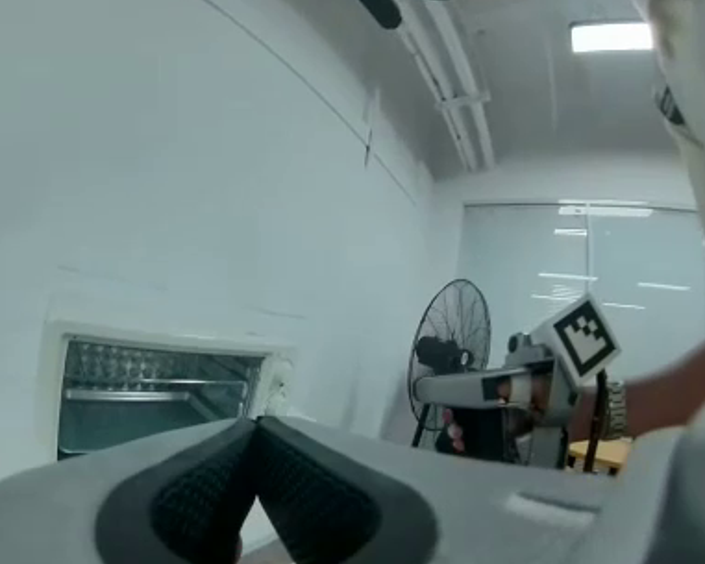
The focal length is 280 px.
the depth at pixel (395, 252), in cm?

226.3 cm

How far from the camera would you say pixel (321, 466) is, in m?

0.073 m

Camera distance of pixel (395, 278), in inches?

89.8 in

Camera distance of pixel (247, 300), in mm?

1015 mm

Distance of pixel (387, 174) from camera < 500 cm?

Yes

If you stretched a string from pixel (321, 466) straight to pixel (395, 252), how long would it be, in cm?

223.5 cm

